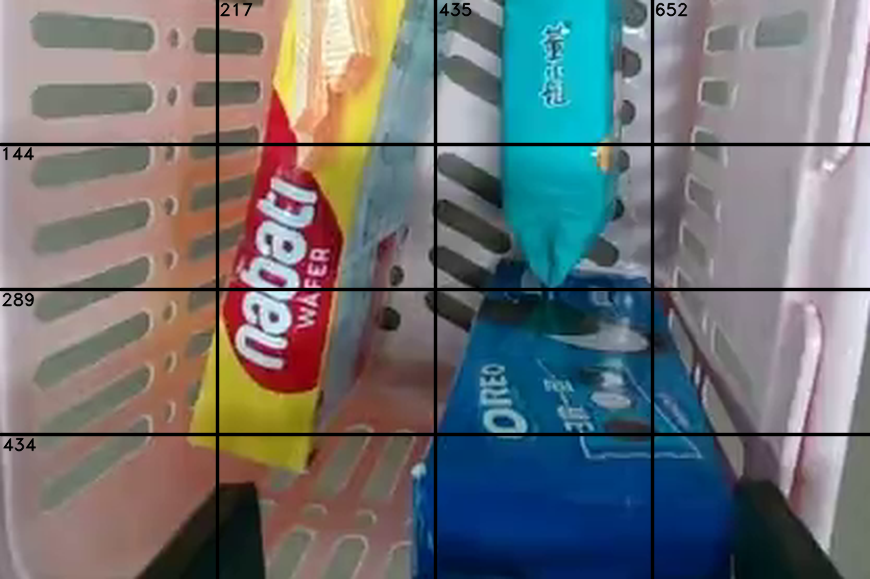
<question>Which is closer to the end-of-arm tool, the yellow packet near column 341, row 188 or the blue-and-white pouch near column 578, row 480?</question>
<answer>Closer one's the blue-and-white pouch.</answer>
